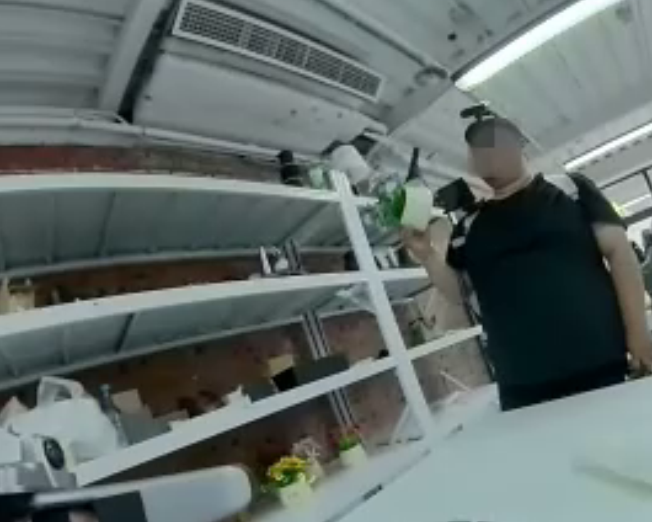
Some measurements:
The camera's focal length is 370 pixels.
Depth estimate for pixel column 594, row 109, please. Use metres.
3.300 metres
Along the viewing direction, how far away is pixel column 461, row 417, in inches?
69.6 inches
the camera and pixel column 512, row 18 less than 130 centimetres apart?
no
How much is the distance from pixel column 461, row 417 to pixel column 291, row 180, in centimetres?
148.8 centimetres
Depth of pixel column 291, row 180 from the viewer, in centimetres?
189.8 centimetres
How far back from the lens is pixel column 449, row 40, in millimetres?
2405 millimetres
